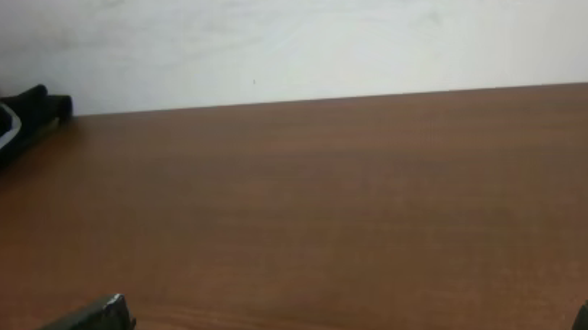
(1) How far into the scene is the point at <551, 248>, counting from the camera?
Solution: 0.323 metres
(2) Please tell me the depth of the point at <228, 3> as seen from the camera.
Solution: 0.642 metres
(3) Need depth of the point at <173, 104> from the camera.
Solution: 0.769 metres
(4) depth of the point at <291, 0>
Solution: 0.607 metres
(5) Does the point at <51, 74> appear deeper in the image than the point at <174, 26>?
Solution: yes
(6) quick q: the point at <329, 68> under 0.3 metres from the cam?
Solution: no
